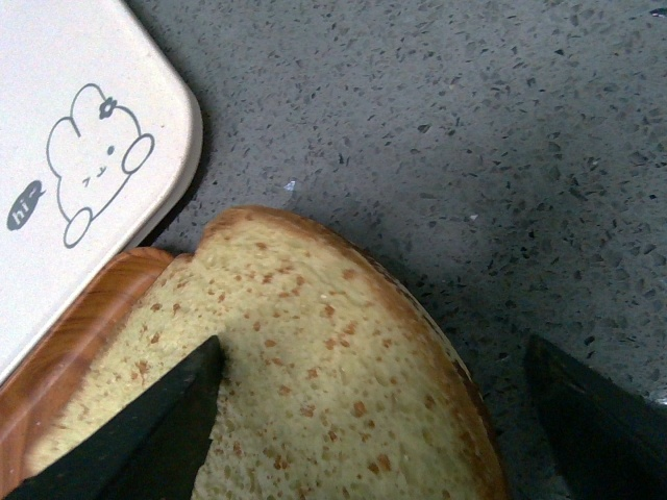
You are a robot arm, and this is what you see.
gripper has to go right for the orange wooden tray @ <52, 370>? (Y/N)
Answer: N
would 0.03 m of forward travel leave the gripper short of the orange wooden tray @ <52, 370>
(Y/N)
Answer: Y
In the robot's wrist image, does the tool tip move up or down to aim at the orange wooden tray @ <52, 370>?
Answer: I'd say down.
